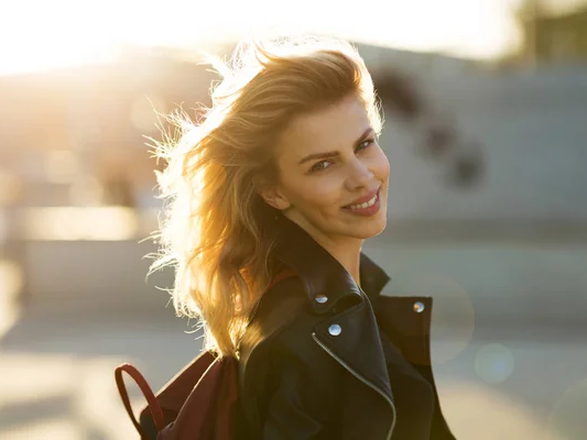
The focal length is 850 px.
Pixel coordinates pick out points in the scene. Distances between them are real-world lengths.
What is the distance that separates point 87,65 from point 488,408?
521 inches

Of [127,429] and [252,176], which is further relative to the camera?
[127,429]

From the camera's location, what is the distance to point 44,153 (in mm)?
43953

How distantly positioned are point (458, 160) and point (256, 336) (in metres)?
13.8

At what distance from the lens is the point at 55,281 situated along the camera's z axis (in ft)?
37.6

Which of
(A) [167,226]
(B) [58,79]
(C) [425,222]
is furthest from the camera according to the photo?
(B) [58,79]

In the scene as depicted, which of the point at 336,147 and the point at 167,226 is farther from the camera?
the point at 167,226

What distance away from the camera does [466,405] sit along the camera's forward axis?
6503 millimetres

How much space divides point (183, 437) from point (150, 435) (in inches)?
9.3

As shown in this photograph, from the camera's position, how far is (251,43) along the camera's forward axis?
2260 millimetres

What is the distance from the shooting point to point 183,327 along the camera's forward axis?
32.7 feet

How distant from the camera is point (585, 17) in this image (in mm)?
20899

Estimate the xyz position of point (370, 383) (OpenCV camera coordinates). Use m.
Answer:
(0.17, 0.35, 1.84)

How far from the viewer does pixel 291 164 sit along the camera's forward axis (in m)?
2.19

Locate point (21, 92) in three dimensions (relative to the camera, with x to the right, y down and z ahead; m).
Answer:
(-6.12, -2.86, 19.04)

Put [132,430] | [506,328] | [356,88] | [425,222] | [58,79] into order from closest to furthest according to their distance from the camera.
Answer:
1. [356,88]
2. [132,430]
3. [506,328]
4. [425,222]
5. [58,79]

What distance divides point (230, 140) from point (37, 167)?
43561mm

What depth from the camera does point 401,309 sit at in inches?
93.4

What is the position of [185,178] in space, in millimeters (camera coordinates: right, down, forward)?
(-316, -121, 2485)

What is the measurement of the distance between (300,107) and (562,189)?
14324mm

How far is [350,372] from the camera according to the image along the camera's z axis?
1862mm

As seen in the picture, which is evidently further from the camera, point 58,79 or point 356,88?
point 58,79

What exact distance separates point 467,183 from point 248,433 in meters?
14.0
